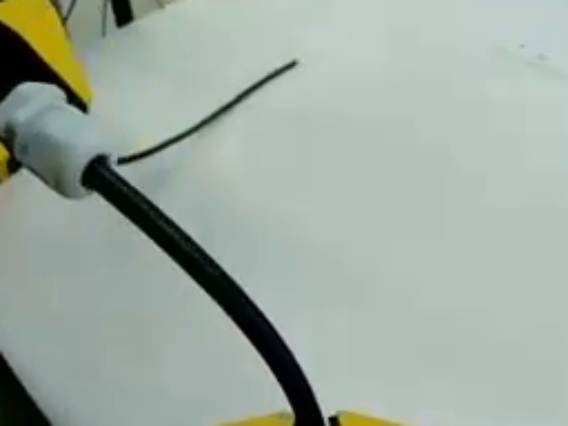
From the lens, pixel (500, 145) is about 379 mm away.
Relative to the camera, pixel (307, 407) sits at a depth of 110 mm.
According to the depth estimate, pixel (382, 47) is 513 mm from the camera.
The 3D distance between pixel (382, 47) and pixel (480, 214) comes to 271 mm.
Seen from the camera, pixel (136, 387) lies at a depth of 250 mm.
